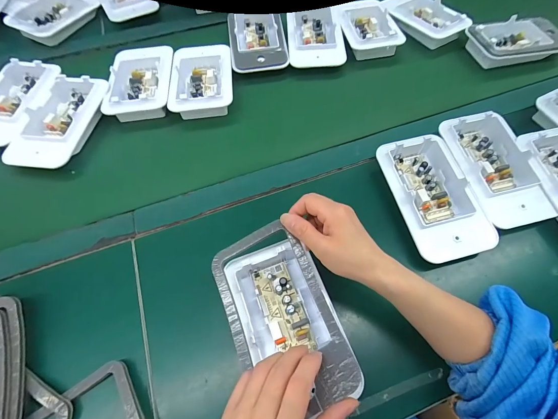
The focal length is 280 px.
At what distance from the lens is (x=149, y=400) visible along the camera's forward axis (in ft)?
0.99

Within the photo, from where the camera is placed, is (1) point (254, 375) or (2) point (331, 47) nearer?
(1) point (254, 375)

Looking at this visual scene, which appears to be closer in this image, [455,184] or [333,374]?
[333,374]

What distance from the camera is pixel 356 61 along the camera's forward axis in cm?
54.3

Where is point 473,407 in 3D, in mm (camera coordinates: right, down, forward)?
(171, 174, 236)

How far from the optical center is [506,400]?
0.22m

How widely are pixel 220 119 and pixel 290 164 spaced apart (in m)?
0.16

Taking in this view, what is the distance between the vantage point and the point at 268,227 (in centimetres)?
29.9

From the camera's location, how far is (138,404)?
0.945 feet

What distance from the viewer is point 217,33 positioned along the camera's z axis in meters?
0.62

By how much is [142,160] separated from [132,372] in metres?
0.32

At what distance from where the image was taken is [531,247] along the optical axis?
1.131 feet

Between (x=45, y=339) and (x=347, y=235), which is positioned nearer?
(x=347, y=235)

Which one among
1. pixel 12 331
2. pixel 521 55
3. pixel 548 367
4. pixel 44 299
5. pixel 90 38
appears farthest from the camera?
pixel 90 38

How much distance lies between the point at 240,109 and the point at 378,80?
0.869 ft

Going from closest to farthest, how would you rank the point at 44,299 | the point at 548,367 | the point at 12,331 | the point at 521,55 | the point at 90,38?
the point at 548,367
the point at 12,331
the point at 44,299
the point at 521,55
the point at 90,38

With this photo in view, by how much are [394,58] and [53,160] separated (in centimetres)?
60.4

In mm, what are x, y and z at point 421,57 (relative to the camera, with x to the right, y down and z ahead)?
(283, -300, 549)

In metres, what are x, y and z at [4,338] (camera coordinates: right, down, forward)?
(-0.287, 0.136, 0.319)

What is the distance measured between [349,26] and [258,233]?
48.3 cm

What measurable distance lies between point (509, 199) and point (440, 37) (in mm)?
362

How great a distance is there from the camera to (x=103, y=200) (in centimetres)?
47.1

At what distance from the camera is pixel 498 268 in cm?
33.5
